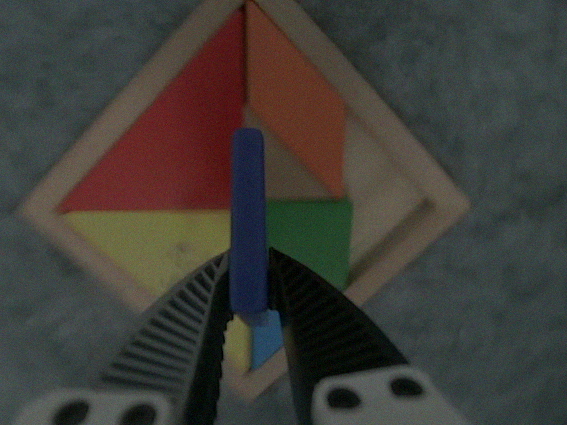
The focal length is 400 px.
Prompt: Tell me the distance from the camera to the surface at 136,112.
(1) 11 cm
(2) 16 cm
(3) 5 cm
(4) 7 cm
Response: (2) 16 cm

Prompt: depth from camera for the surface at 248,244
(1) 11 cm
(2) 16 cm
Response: (1) 11 cm

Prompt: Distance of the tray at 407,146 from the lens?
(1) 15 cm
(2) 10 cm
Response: (1) 15 cm

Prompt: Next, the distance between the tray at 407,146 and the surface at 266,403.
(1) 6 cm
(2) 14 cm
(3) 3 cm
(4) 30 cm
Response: (2) 14 cm

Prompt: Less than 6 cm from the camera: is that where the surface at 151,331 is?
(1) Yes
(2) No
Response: (2) No

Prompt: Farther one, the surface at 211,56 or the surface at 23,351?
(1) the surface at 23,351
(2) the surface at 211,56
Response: (1) the surface at 23,351

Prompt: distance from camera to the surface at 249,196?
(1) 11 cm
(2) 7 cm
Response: (1) 11 cm

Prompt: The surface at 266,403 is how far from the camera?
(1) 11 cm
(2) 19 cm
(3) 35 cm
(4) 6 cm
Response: (2) 19 cm

